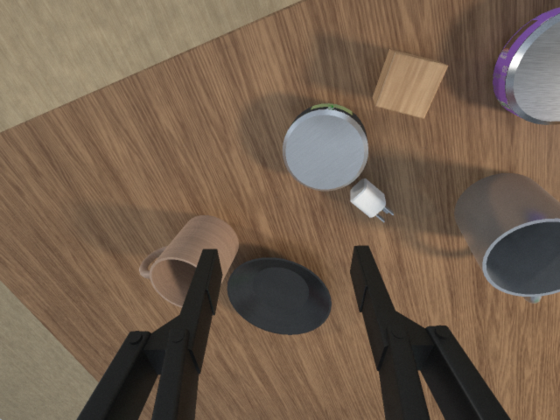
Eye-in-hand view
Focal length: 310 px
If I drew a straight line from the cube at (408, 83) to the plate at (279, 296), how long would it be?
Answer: 0.329m.
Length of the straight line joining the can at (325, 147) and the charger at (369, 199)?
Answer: 0.073m.
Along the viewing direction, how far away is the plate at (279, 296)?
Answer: 0.460m.
